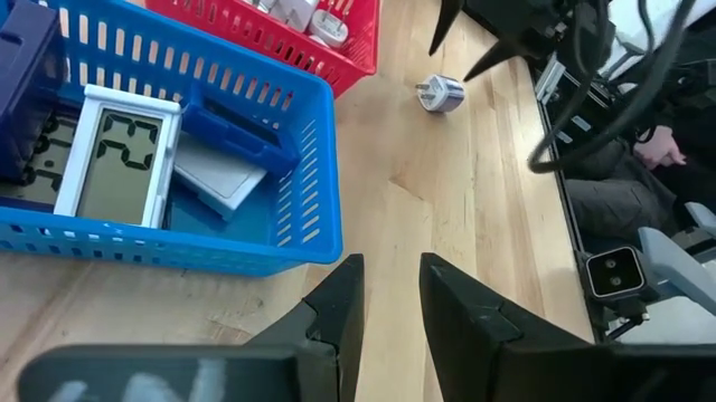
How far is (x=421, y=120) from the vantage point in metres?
0.353

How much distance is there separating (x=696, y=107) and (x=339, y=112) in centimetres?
68.9

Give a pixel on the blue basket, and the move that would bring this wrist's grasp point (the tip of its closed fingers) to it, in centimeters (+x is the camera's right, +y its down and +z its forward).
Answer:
[302, 168], offset (-4.2, -3.9, 9.0)

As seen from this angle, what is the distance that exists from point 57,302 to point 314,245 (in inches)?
4.15

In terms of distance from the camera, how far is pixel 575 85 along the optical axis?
2.083 ft

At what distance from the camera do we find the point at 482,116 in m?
0.427

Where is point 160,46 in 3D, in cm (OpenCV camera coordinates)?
(-9.8, -7.8, 17.5)

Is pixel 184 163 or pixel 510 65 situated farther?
pixel 510 65

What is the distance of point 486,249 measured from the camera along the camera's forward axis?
305 mm

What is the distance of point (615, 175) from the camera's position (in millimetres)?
1116

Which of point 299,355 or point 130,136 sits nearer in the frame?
point 299,355

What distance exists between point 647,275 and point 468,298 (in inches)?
13.02

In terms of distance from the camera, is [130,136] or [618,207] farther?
[618,207]

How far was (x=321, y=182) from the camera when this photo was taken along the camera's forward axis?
180 mm

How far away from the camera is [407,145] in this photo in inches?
12.59

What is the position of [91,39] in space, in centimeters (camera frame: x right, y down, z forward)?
(-12.6, -7.7, 16.7)

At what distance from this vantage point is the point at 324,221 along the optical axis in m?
0.167

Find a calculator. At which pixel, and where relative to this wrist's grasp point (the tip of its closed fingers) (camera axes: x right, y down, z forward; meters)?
(118,162), offset (-0.108, -0.036, 0.035)

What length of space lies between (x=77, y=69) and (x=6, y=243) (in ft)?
0.307
